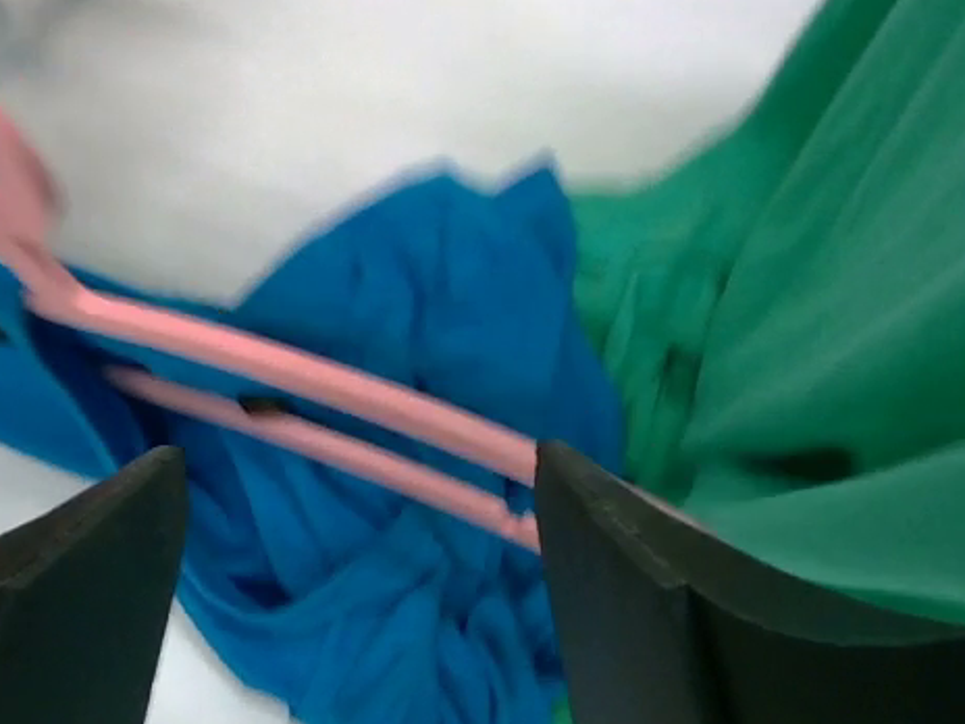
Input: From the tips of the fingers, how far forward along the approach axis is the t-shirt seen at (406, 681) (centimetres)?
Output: Ignoring sideways offset, the t-shirt seen at (406, 681) is ahead of the fingertips along the approach axis by 3.8 cm.
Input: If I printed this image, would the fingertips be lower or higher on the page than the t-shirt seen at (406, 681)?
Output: The fingertips are higher in the image.
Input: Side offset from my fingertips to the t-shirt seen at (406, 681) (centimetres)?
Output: The off-center distance of the t-shirt seen at (406, 681) from the gripper centerline is 1.3 cm right.
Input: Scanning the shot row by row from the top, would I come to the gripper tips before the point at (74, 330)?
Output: No.
